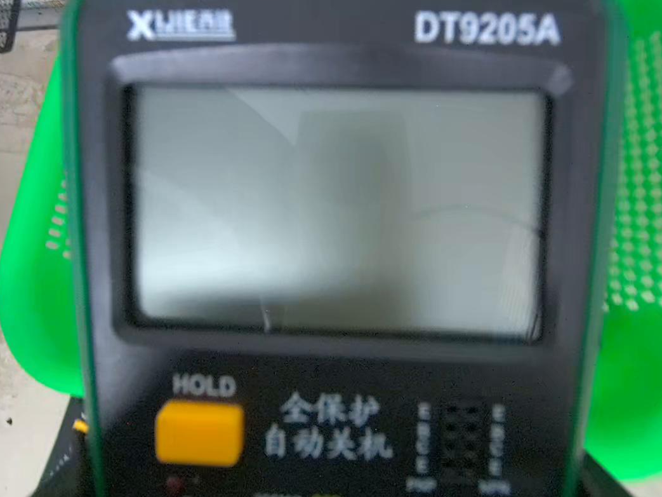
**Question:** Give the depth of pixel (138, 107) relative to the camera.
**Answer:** Close to 6.1 centimeters.

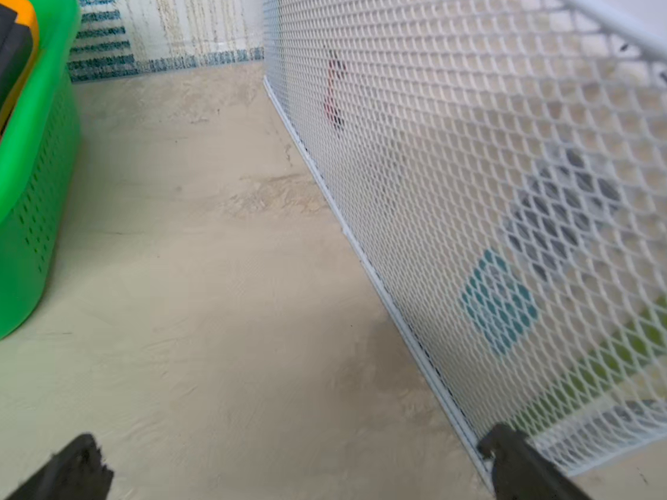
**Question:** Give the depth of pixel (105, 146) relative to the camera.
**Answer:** Close to 30.9 centimeters.

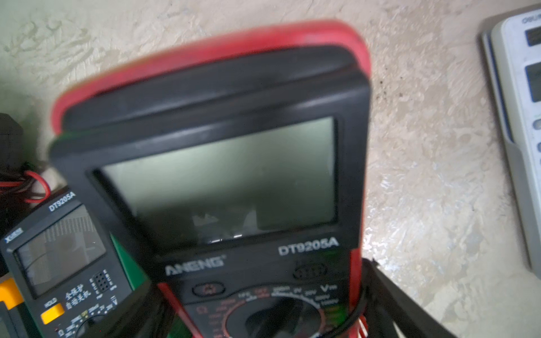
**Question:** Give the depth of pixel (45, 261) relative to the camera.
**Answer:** Close to 12.8 centimeters.

